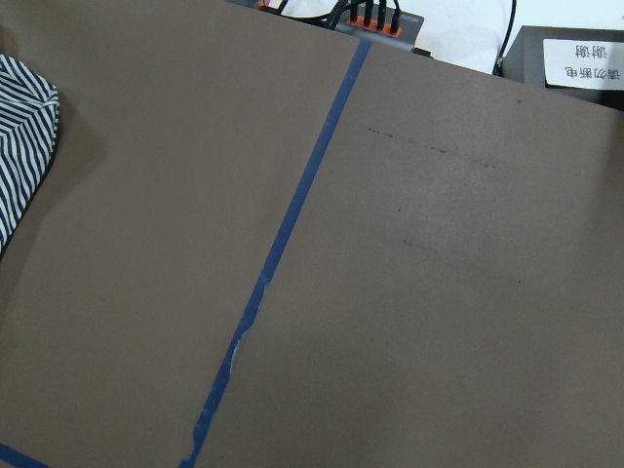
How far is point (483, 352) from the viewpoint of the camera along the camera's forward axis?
31.9 cm

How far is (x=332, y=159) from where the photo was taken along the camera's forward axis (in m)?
0.363

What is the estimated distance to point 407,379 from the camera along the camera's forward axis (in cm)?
31.7

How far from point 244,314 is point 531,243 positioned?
22.1 centimetres

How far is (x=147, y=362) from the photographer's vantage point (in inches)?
13.04

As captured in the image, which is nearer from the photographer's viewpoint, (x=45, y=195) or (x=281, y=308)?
(x=281, y=308)

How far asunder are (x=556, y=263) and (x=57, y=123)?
422mm

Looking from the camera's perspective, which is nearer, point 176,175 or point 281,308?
point 281,308

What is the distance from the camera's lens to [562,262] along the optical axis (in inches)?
13.04

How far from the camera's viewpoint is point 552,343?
317 mm

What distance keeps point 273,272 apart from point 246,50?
19.9 cm

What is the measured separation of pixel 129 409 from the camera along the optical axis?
323mm

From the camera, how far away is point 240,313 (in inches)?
13.24

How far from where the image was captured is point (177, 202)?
0.363 metres

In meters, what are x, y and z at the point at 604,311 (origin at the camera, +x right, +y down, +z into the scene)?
(0.208, 0.056, 0.321)

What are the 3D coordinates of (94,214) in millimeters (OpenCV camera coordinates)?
(-177, -14, 365)

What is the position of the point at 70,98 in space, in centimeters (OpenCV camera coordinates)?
(-21.3, -11.8, 39.6)

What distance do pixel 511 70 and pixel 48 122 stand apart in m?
0.423

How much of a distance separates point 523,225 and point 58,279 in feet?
1.183

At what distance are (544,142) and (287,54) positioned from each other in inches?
8.85

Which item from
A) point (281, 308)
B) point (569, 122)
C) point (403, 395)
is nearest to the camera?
point (403, 395)

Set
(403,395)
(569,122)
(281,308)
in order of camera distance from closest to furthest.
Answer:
(403,395) < (281,308) < (569,122)
